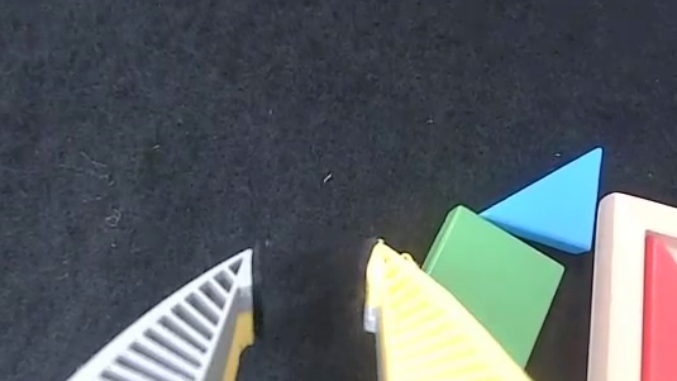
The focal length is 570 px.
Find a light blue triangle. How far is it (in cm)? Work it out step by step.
Pixel: (551, 206)
Edge pixels: (539, 178), (581, 252)
Size in the image = sqrt((581 - 539)**2 + (252 - 178)**2) = 85 px
Physical size ~ 2.4 cm
Depth = focal length * physical size / size in the image = 570 * 2.4 / 85 = 16.1 cm
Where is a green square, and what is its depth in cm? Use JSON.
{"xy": [495, 281], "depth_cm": 15.8}
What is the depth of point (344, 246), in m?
0.17
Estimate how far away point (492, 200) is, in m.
0.18
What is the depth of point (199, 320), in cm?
10.4
